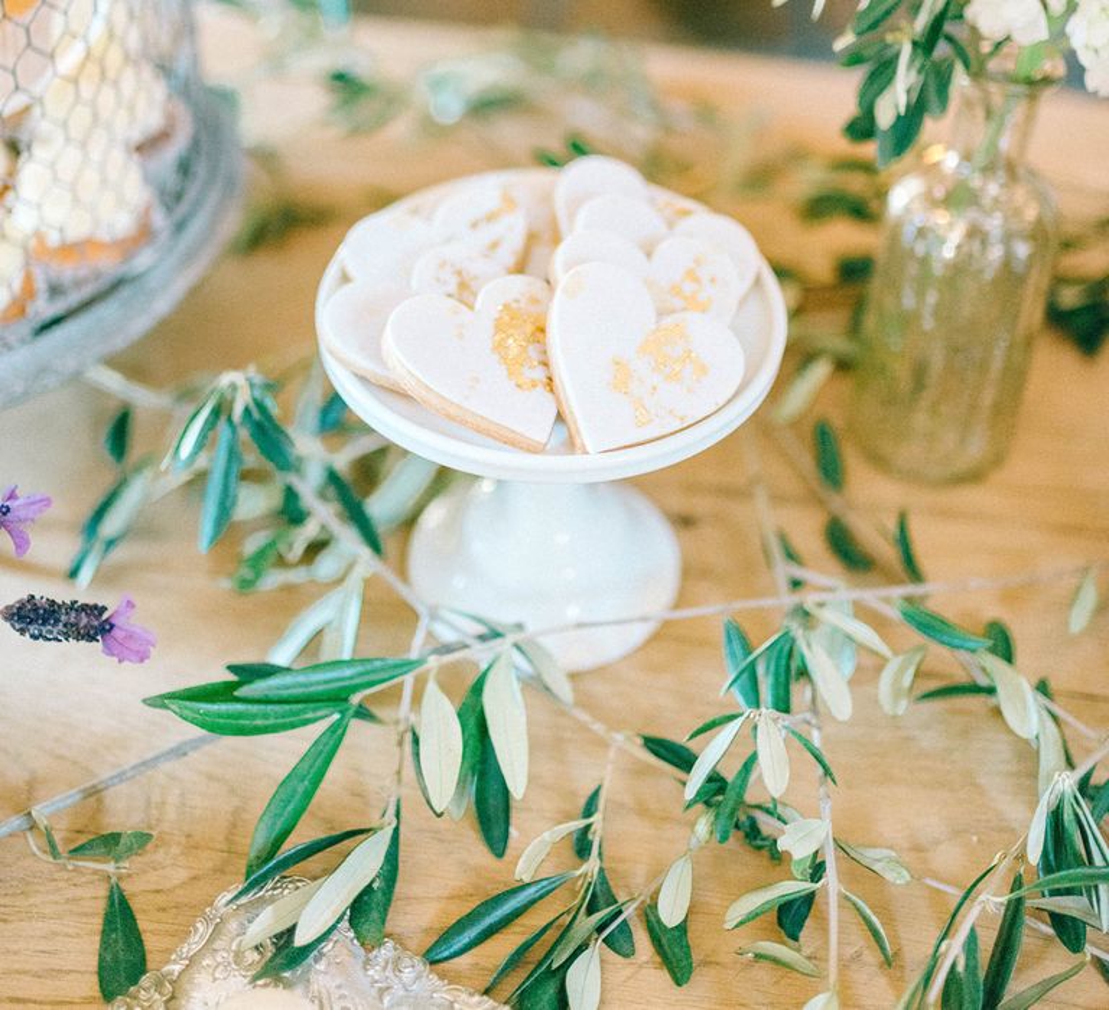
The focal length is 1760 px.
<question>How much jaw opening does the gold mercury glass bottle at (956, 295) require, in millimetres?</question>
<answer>79 millimetres</answer>
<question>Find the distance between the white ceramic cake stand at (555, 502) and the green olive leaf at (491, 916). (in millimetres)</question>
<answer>180 millimetres</answer>
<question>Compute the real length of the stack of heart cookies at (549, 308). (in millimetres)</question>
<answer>157 millimetres</answer>
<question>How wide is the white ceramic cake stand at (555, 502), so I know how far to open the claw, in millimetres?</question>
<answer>215 millimetres</answer>
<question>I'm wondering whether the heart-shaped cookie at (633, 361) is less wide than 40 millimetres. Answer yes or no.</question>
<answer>No</answer>
